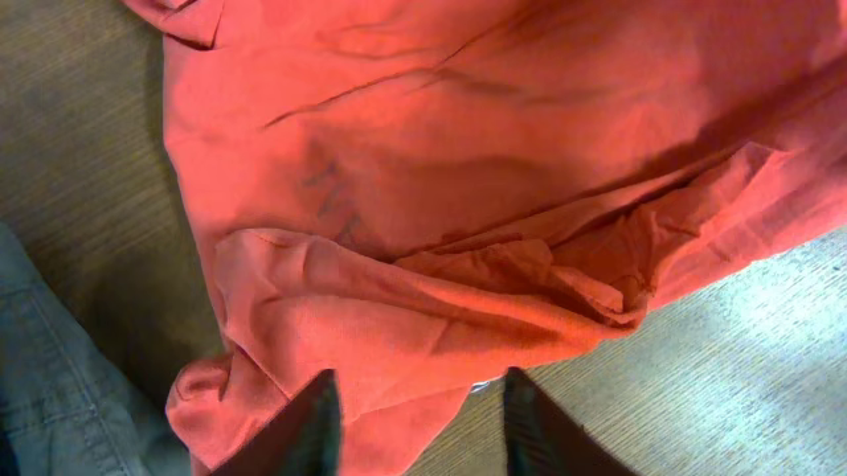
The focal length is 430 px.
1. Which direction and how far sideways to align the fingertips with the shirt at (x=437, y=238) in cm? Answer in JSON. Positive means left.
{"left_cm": -0.7}
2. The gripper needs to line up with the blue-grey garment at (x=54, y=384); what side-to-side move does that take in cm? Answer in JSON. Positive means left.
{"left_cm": 16.6}
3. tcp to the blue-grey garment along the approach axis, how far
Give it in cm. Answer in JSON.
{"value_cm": 7.2}
